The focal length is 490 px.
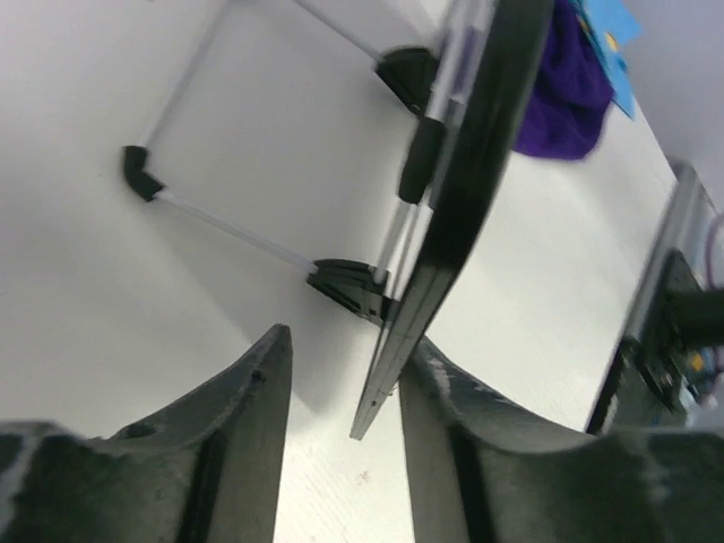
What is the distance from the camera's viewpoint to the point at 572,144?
45.8cm

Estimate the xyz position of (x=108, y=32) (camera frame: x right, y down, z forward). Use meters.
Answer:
(-0.117, -0.110, 0.220)

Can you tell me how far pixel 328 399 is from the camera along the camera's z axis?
0.821 ft

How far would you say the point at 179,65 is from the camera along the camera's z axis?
0.786 feet

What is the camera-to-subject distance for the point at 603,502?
0.04 m

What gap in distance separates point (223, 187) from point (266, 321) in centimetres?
7.0

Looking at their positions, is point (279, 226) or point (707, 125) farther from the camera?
point (707, 125)

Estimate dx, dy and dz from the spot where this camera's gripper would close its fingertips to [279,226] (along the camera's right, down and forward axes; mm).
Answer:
(-37, -42, 106)

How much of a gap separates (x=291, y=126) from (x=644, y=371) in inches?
15.67

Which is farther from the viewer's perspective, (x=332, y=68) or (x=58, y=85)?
(x=332, y=68)

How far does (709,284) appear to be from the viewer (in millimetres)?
647

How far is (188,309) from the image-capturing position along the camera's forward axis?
215 millimetres

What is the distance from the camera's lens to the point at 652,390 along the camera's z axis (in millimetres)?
470

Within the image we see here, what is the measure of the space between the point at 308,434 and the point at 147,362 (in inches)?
3.34

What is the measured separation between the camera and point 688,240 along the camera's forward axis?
0.62 m

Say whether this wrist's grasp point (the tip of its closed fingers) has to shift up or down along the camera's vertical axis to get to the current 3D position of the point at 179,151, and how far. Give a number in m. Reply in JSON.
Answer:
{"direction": "up", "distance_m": 0.076}

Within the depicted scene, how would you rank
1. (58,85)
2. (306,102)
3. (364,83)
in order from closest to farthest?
(58,85) → (306,102) → (364,83)

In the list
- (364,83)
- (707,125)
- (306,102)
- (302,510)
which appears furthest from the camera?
(707,125)

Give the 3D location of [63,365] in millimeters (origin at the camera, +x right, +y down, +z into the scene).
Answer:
(-113, 36, 181)

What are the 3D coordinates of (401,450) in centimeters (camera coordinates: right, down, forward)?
(2.1, 10.0, 27.2)

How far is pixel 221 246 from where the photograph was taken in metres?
0.23

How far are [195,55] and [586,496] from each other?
0.868ft

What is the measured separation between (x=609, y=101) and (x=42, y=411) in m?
0.52

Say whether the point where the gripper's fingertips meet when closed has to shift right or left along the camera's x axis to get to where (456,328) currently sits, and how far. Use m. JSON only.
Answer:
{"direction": "right", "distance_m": 0.067}

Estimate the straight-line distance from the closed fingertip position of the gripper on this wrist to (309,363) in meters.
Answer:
0.10

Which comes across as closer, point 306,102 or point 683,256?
point 306,102

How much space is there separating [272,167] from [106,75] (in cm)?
8.7
